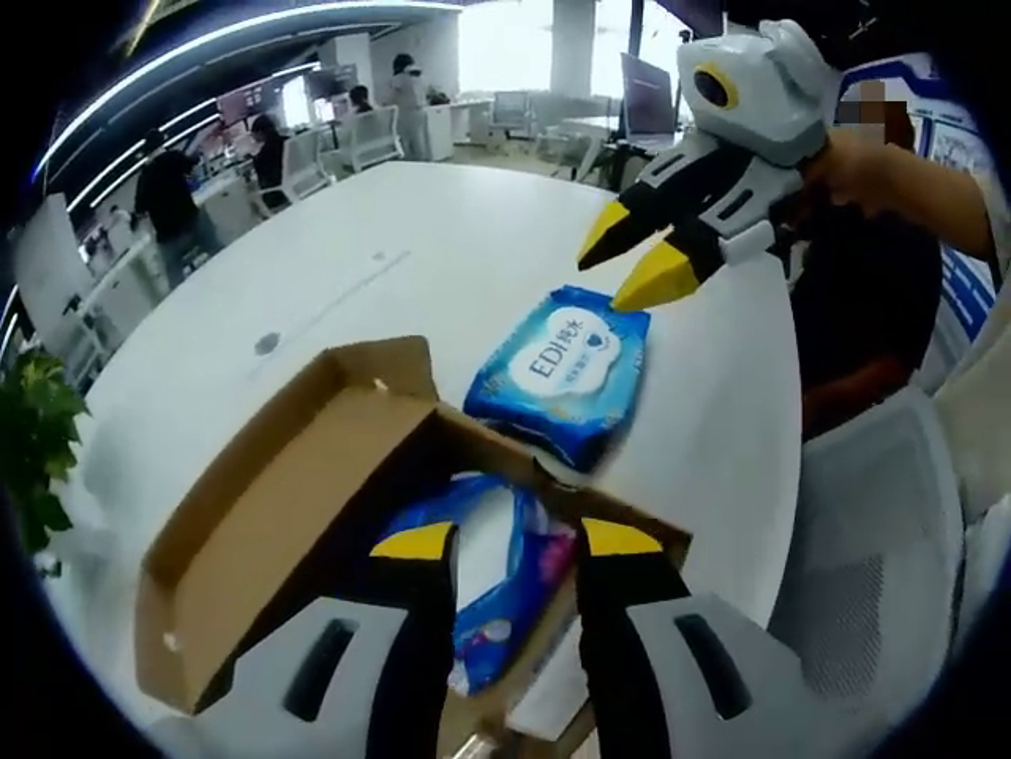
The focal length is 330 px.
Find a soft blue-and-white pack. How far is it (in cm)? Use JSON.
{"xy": [559, 383], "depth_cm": 25.3}
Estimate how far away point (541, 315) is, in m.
0.30
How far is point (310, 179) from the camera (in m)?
1.84
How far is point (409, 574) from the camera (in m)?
0.07
